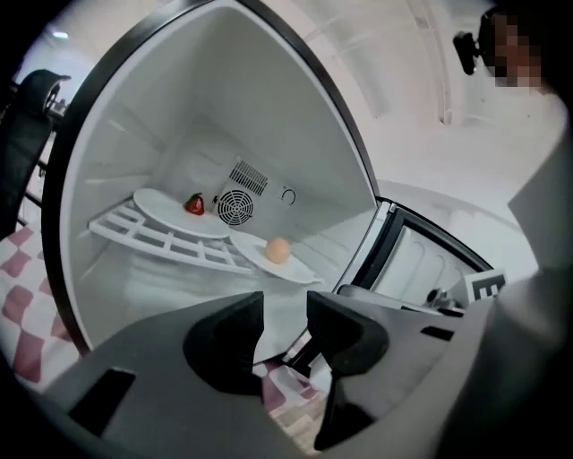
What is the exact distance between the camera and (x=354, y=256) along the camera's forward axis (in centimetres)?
26.1

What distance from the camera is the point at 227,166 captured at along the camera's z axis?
0.827 ft

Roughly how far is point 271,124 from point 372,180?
0.179 m

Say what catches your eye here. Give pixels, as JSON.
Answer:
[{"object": "plate", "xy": [291, 268]}]

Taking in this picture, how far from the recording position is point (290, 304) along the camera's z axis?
0.315m

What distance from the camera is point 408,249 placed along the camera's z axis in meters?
0.210

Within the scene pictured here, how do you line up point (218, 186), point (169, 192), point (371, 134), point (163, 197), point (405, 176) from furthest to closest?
1. point (371, 134)
2. point (405, 176)
3. point (218, 186)
4. point (169, 192)
5. point (163, 197)

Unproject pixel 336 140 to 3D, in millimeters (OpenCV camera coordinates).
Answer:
(60, -104, 140)

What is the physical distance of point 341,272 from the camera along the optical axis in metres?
0.262

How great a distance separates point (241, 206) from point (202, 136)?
0.162 metres

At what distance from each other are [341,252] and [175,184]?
358 mm

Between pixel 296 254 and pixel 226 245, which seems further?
pixel 296 254

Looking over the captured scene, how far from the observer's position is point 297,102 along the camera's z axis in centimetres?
10.9

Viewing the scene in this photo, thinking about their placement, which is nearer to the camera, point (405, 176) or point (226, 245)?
point (226, 245)

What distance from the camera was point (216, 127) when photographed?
20.8 cm

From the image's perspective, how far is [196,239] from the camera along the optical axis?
145 millimetres

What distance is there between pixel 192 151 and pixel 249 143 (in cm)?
10.9

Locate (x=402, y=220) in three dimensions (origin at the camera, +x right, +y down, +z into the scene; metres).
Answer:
(0.226, -0.012, 0.216)
